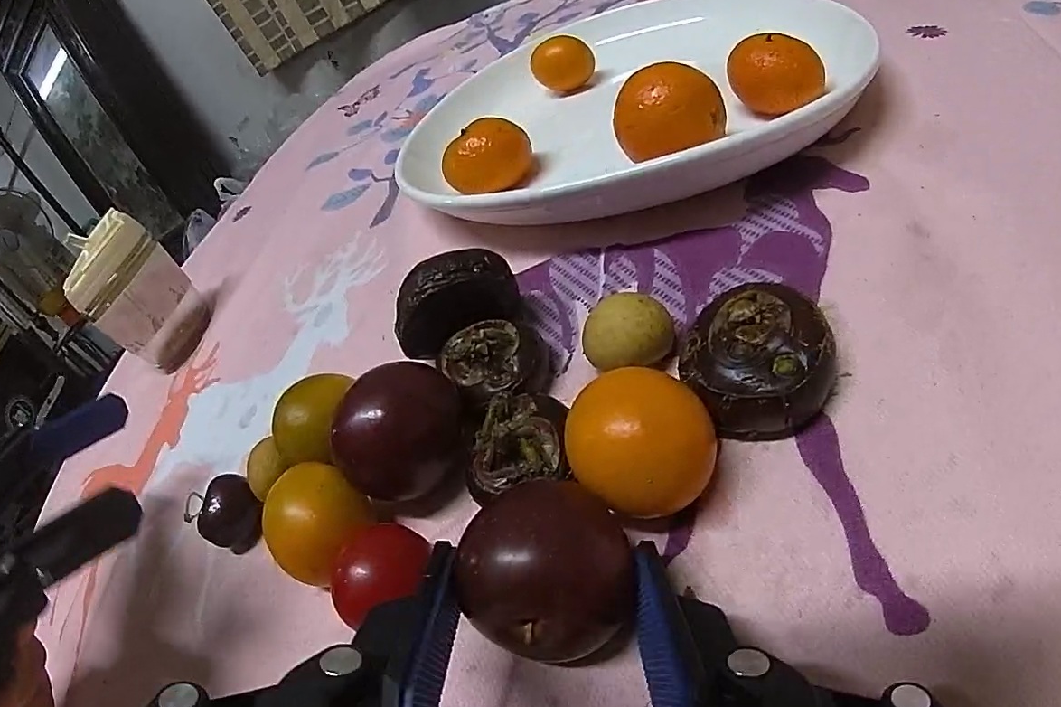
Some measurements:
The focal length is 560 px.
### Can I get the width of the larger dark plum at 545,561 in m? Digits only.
0.036

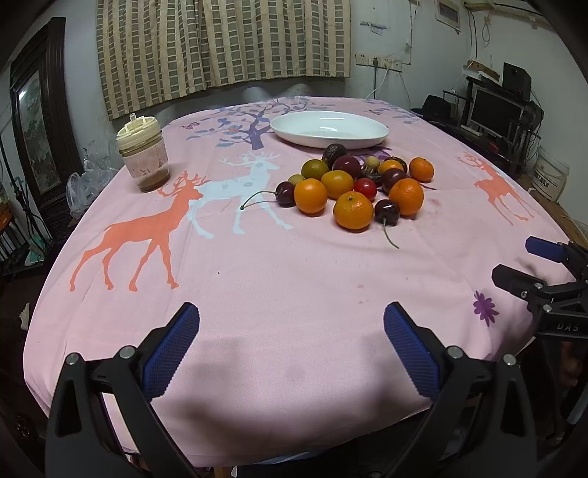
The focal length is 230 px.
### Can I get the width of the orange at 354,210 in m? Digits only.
0.041

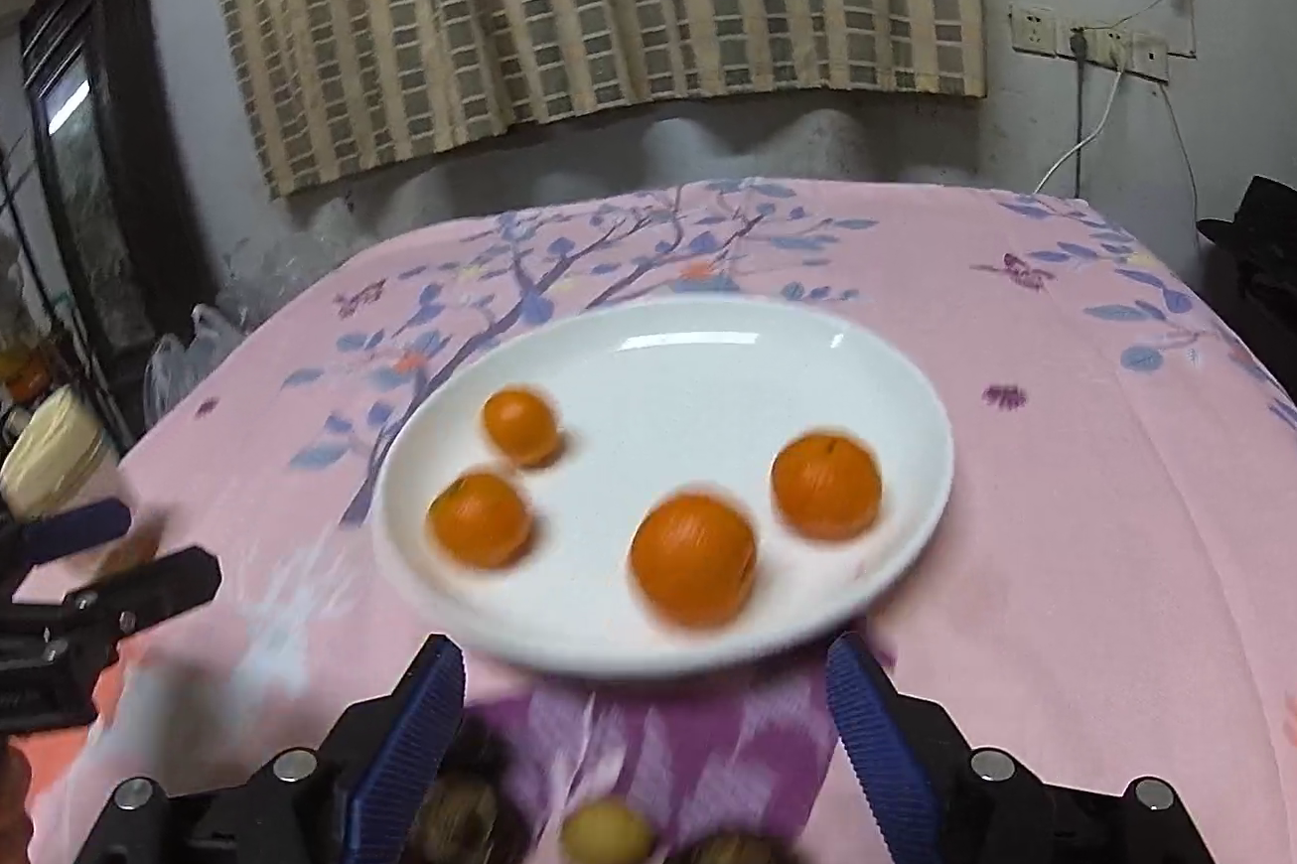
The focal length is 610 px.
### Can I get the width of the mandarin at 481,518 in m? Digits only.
0.040

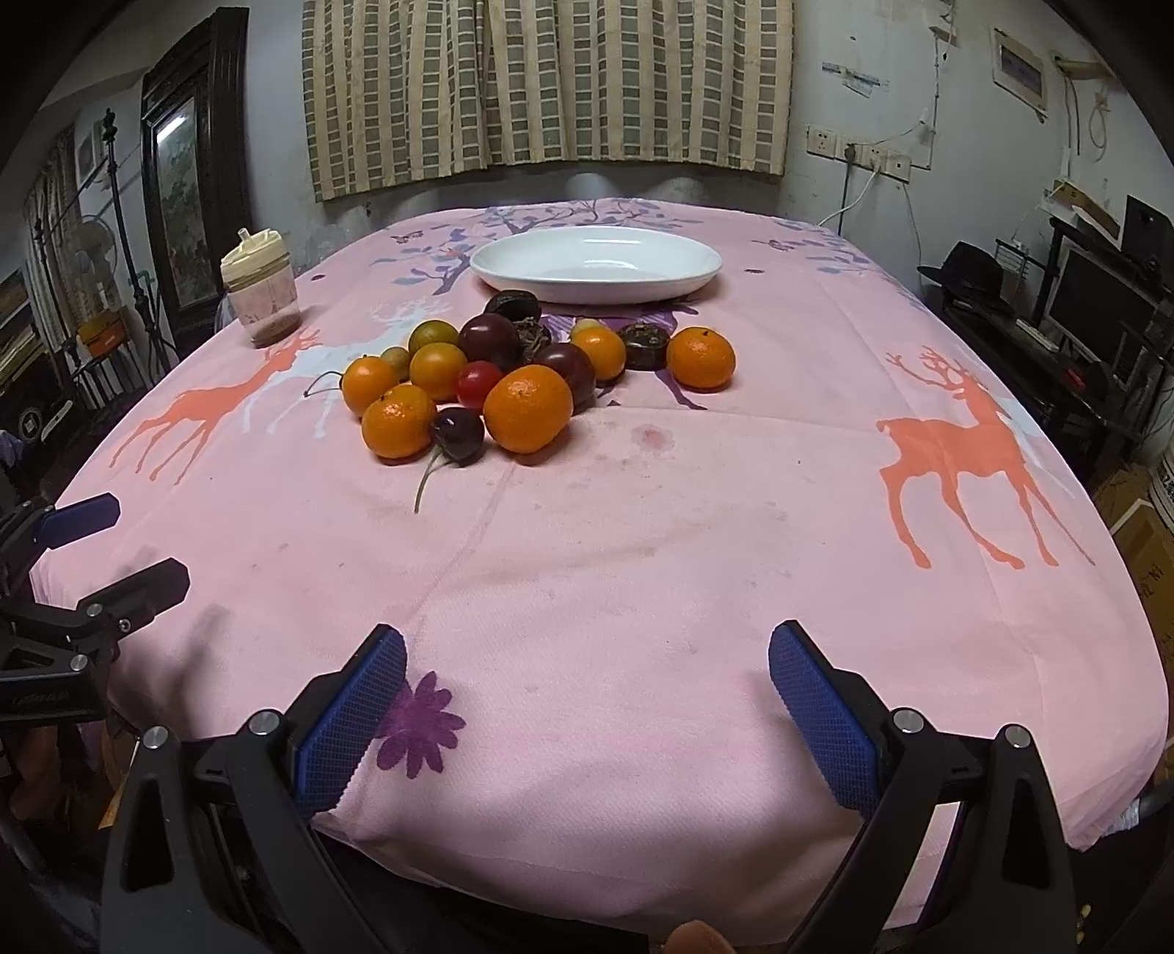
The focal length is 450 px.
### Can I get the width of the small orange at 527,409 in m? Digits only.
0.044

